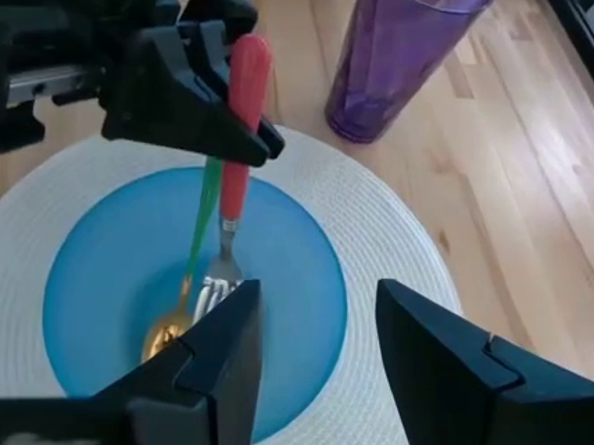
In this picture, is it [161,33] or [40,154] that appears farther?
[40,154]

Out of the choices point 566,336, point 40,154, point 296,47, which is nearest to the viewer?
point 40,154

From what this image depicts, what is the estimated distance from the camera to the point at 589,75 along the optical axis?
0.565 meters

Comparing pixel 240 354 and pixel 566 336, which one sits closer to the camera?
pixel 240 354

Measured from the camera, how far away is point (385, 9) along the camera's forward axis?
30.5 cm

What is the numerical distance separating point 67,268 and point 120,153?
0.140m

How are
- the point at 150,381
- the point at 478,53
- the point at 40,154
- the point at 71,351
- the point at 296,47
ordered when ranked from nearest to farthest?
the point at 150,381
the point at 71,351
the point at 40,154
the point at 296,47
the point at 478,53

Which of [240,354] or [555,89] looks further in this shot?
[555,89]

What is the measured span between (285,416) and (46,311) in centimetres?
13.8

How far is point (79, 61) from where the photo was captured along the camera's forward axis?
0.629 ft

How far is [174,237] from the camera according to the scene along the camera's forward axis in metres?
0.317

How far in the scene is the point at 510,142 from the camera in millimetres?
476

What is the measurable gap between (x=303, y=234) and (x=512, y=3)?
1.660 feet

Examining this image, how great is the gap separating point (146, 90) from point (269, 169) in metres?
0.186

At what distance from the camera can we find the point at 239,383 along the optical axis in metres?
0.074

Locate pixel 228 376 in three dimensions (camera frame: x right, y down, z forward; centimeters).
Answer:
(-1.0, 2.3, 6.6)

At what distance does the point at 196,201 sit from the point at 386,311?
8.84 inches

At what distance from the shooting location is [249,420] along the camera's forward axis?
8.6cm

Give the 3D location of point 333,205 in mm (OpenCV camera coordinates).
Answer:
(31, -14, 387)

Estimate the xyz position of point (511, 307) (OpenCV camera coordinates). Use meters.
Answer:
(0.181, 0.071, 0.383)

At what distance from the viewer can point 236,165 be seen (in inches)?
9.26

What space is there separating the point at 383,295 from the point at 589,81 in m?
0.595

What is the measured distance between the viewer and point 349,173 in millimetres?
406
